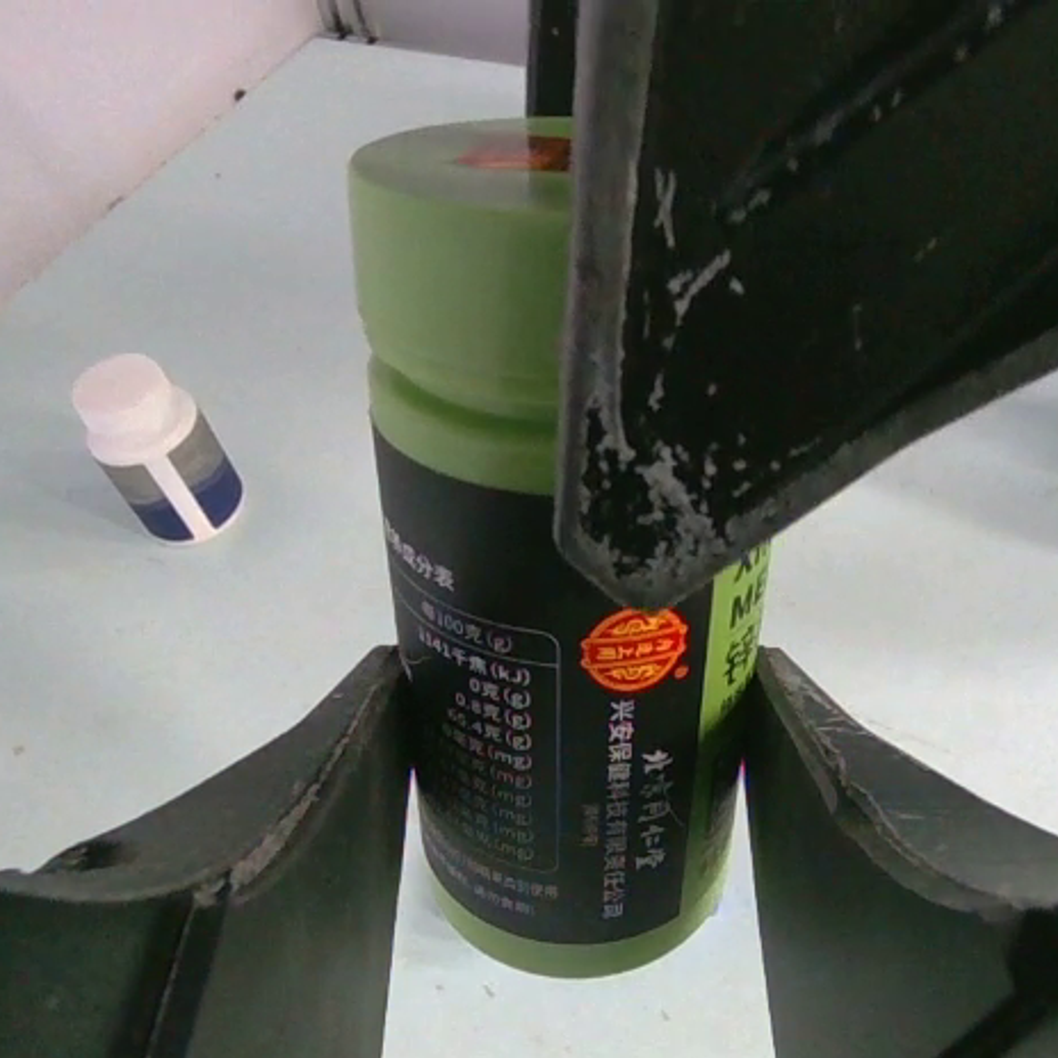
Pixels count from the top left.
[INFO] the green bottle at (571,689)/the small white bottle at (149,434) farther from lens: small white bottle
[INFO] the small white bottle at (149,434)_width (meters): 0.049
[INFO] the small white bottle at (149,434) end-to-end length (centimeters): 9.3
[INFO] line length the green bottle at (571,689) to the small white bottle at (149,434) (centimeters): 37.5
